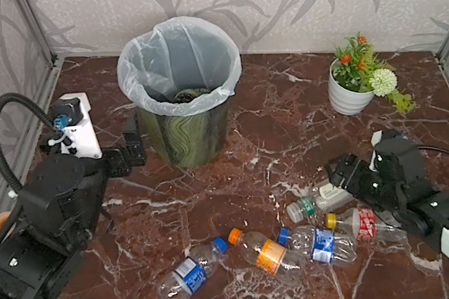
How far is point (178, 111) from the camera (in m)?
0.779
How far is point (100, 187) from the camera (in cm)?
55.2
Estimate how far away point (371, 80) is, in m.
0.982
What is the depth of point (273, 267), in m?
0.801
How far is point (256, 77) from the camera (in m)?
1.187
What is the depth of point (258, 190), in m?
0.956
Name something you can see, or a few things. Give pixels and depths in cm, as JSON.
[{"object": "white pot with artificial flowers", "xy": [358, 73], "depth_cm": 99.5}]
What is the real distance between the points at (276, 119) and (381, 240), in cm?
37.9
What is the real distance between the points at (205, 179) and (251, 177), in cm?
10.9
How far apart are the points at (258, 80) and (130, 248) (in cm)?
55.4
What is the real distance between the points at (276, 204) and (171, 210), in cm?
23.6
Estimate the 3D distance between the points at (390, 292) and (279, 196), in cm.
28.8
